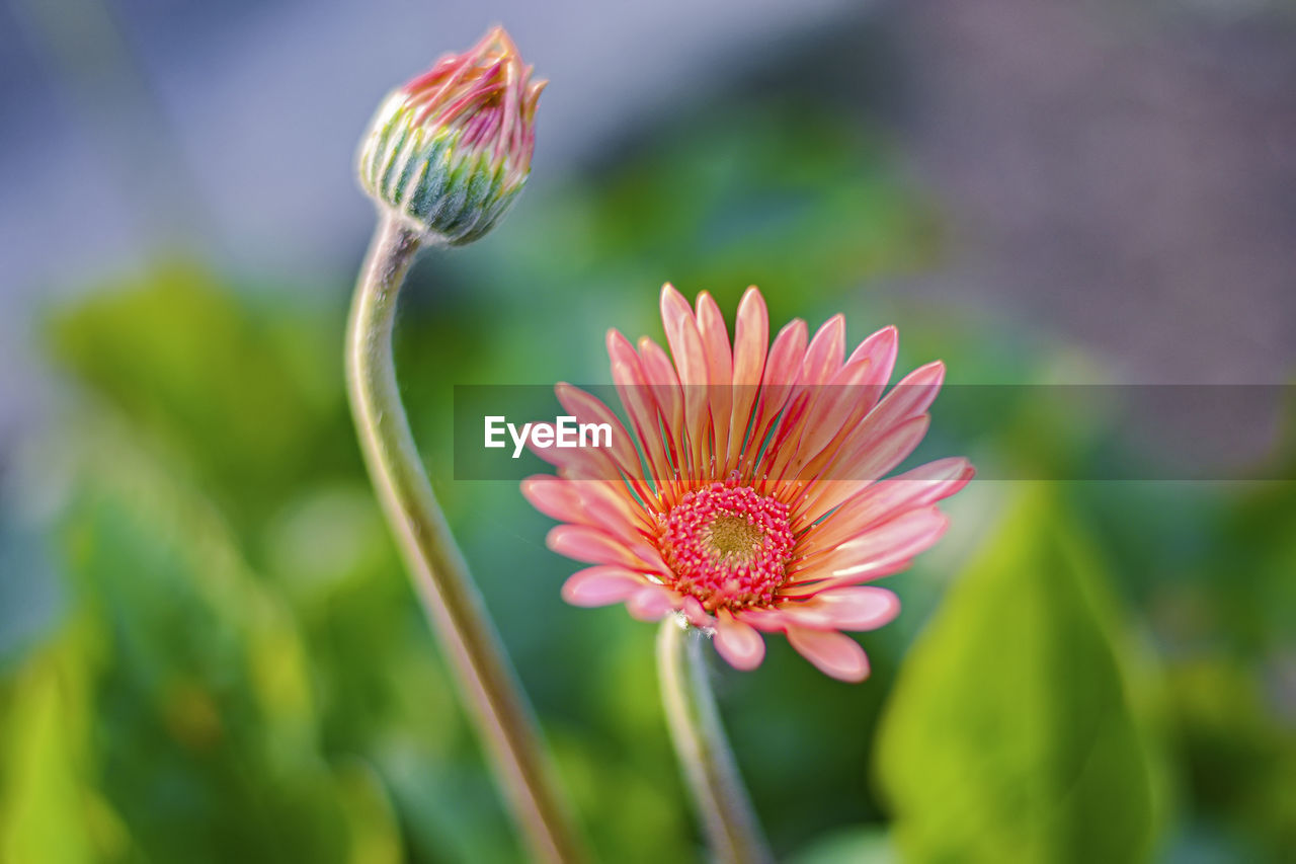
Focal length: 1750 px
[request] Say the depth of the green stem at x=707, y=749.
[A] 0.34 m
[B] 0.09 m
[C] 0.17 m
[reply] [A] 0.34 m
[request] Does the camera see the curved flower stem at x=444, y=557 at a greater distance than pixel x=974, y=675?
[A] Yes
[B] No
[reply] [B] No
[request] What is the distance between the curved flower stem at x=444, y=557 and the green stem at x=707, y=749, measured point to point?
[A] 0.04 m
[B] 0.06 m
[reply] [B] 0.06 m
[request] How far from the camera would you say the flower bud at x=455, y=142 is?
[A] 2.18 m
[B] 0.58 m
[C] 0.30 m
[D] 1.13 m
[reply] [C] 0.30 m
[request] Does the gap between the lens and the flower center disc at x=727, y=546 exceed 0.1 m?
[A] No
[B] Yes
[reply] [B] Yes
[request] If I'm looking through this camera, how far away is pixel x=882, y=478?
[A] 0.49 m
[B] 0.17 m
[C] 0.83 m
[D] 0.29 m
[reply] [D] 0.29 m
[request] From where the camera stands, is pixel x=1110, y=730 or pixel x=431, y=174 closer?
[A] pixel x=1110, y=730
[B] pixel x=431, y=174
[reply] [B] pixel x=431, y=174
